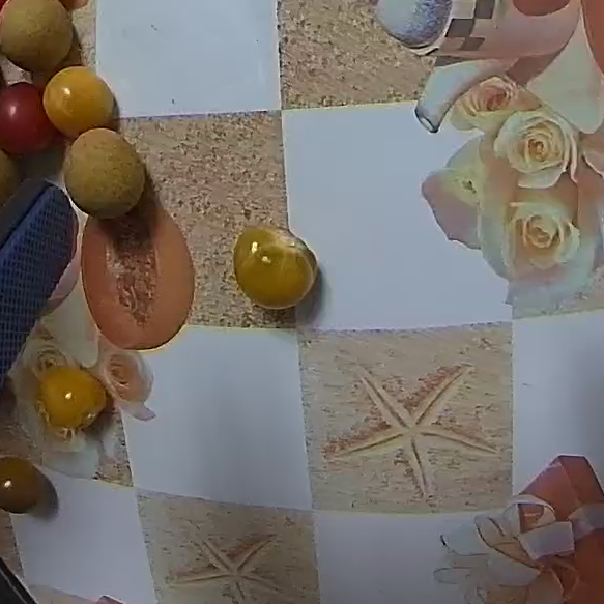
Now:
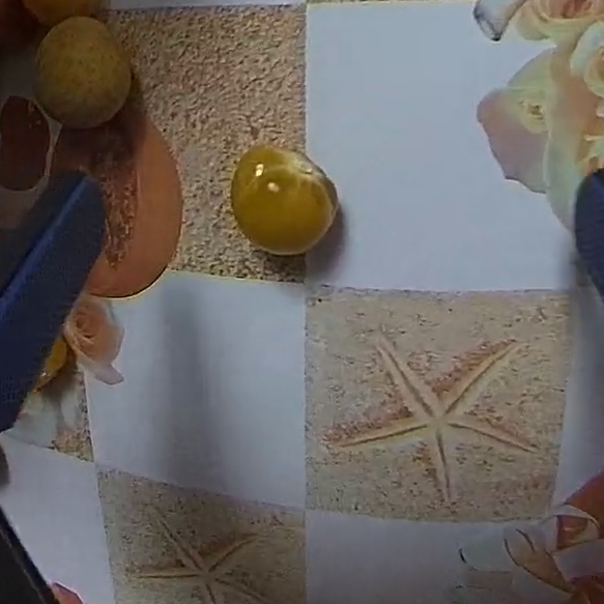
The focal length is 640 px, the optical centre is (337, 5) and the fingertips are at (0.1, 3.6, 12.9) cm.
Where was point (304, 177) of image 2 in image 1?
[290, 249]
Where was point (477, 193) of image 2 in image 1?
[427, 251]
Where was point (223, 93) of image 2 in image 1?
[220, 184]
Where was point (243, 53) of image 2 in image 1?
[234, 151]
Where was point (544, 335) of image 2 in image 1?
[490, 359]
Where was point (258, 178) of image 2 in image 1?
[254, 253]
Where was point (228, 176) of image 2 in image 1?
[229, 249]
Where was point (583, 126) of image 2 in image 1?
[509, 196]
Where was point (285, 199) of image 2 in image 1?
[276, 268]
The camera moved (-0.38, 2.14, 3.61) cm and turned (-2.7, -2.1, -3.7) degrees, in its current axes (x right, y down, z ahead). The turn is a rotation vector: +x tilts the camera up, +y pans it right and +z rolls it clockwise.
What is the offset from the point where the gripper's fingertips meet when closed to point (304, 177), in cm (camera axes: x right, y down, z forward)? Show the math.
Same point in image 1: (290, 249)
Lens distortion: too large to triangulate
Depth ≈ 12.7 cm
Right of the camera = (x - centre x) × depth / focal length = (304 - 337) × 12.7 / 640 = -0.7 cm
Down from the camera = (y - centre y) × depth / focal length = (177 - 5) × 12.7 / 640 = 3.4 cm
Offset = (right, down, depth) - fingertips = (-0.7, 3.4, 12.7) - (0.1, 3.6, 12.9) = (-0.8, -0.2, -0.2) cm
Between the fingers? yes
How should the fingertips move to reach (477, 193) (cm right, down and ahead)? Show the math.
Same point in image 1: (427, 251)
Lens distortion: noticeable, but triangulation still works here
With the camera's turn undone = (427, 251) rotated by (2.7, 2.1, 3.7) degrees = (434, 224)
Parallax in x = 434 - 477 = -43 px
Pixels from centre = 434 - 337 = 97 px
Depth = (focal length × move right - pixels from centre × move ahead) / parallax = (640 × (-0.38) - 97 × 3.61) / (-43) = (-243.2 - 350.17) / (-43) = -593.37 / (-43) = 13.8 cm
Right of the camera ≈ 3.2 cm
Down from the camera ≈ 4.3 cm
Offset = (right, down, depth) - fingertips = (3.2, 4.3, 13.8) - (0.1, 3.6, 12.9) = (3.1, 0.7, 0.9) cm
Between the fingers? maybe
